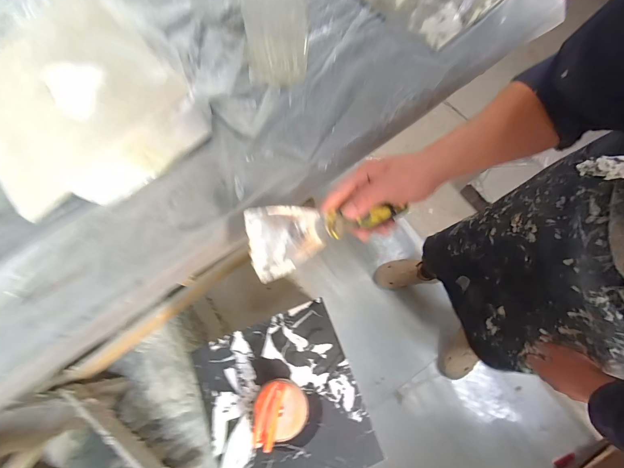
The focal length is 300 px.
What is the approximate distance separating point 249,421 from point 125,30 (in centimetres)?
71.2

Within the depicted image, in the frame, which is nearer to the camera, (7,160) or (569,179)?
(7,160)

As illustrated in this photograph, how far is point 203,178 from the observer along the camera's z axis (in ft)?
1.271

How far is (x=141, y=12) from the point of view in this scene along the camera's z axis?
0.399 metres

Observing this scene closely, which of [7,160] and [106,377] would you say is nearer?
[7,160]

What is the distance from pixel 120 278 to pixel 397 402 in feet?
3.617

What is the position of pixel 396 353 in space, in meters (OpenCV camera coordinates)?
(0.333, 0.470, 1.174)

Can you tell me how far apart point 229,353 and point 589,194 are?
2.437ft

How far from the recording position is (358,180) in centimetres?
32.8

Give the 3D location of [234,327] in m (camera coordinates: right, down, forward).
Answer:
(-0.315, 0.382, 1.226)

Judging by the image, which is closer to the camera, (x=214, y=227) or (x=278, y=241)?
(x=278, y=241)

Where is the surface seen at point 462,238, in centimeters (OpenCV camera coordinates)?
(40.2, 1.2, 79.0)

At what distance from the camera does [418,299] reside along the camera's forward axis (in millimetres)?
1197

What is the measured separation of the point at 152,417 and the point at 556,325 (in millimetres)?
1276

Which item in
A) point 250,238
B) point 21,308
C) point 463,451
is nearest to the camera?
point 250,238

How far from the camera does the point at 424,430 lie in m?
1.115

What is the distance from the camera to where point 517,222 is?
0.607 metres

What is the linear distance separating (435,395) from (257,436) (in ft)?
2.669

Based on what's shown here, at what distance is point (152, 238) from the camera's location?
0.361 meters

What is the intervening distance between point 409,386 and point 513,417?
14.89 inches

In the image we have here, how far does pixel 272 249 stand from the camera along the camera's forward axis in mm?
315

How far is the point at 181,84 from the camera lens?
33.2 centimetres

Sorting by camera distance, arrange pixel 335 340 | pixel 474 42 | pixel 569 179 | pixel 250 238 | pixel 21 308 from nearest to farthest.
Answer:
pixel 250 238, pixel 21 308, pixel 474 42, pixel 569 179, pixel 335 340
